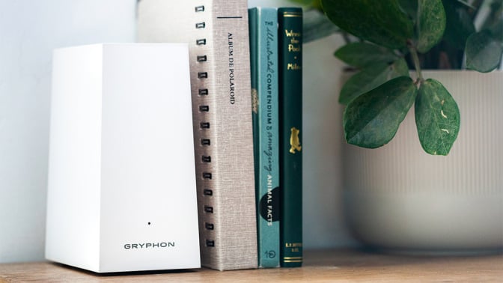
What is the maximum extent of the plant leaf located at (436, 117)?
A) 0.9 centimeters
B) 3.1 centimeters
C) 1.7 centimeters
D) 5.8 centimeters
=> D)
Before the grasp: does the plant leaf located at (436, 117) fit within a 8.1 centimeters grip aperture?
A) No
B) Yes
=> B)
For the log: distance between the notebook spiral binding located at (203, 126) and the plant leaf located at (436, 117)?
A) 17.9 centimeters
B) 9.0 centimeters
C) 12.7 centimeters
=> A)
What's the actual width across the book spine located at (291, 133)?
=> 1.6 centimeters
